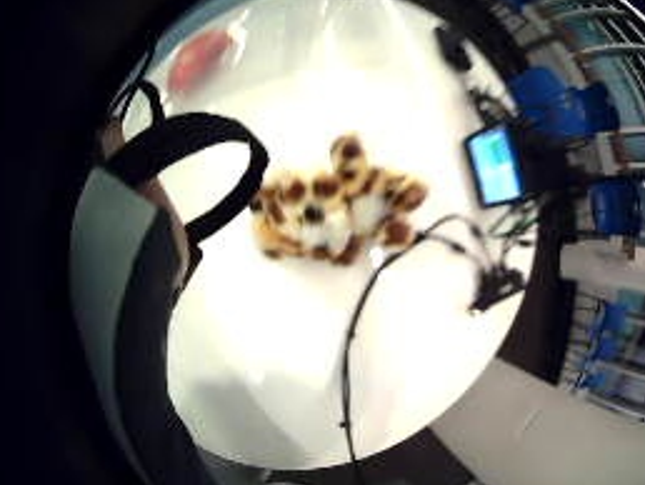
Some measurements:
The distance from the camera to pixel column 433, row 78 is 312 mm.
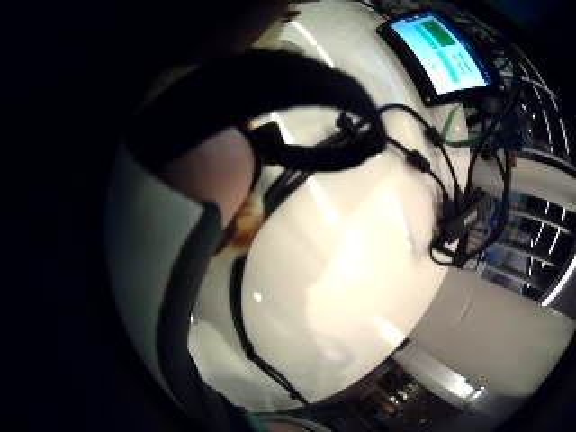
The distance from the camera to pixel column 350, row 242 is 112 mm.
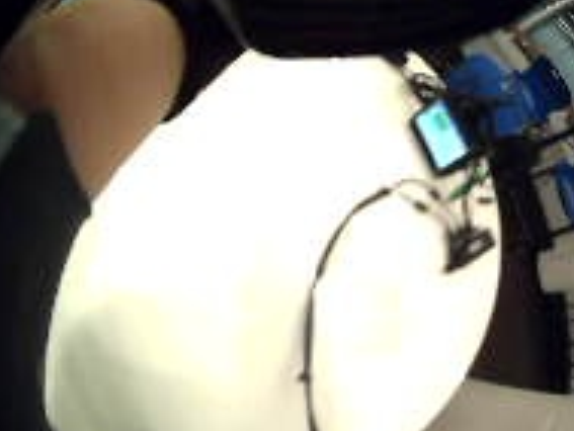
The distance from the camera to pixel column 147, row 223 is 269 mm.
